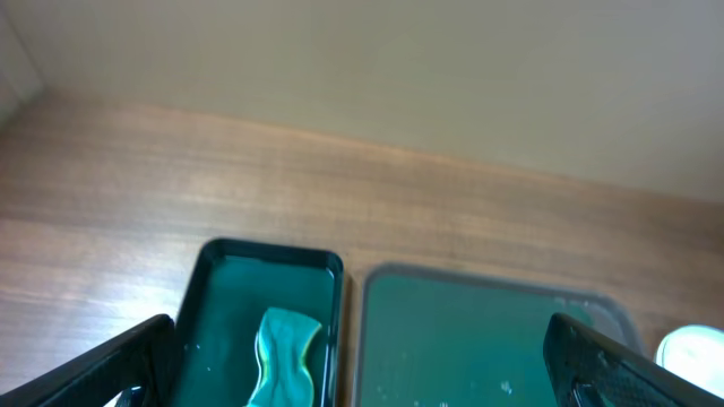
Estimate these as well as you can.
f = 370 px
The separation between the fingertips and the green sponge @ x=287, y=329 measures 36.1 centimetres.
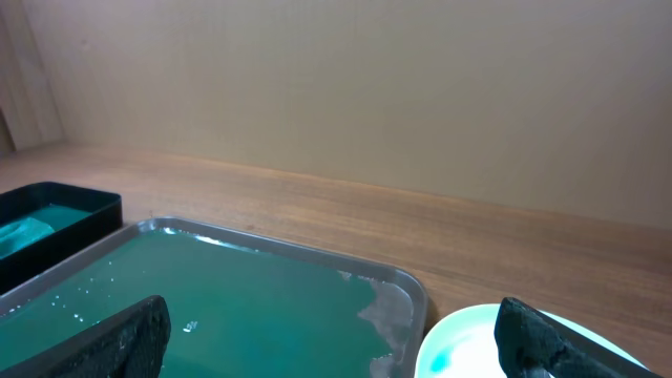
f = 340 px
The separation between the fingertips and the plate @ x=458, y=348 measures 25.1 centimetres.
